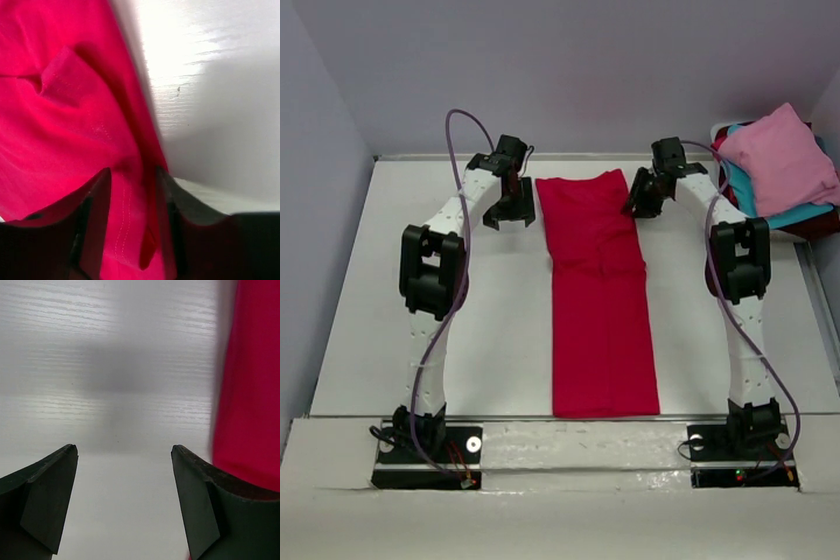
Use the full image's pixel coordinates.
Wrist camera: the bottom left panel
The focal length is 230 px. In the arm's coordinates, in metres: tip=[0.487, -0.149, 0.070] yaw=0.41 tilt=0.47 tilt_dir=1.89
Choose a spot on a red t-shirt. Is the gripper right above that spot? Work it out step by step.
Red t-shirt: at (265, 385)
Spot straight below the gripper: (123, 418)
Error right in the picture ≈ 0.110 m
Error up in the picture ≈ 0.031 m
Picture right, in the arm's axes = (cos(yaw), sin(yaw)) = (cos(0.41), sin(0.41)) = (0.917, 0.399)
Picture up, in the arm's axes = (-sin(yaw), cos(yaw)) = (-0.399, 0.917)
Move = error right × picture right + error up × picture up = 0.110 × (0.917, 0.399) + 0.031 × (-0.399, 0.917) = (0.089, 0.072) m
Goal = tip + move = (0.487, -0.149) + (0.089, 0.072) = (0.576, -0.077) m
Length of the move = √(0.089² + 0.072²) = 0.114 m
Lined up (within 0.02 m)? 0.114 ≥ 0.02, so no
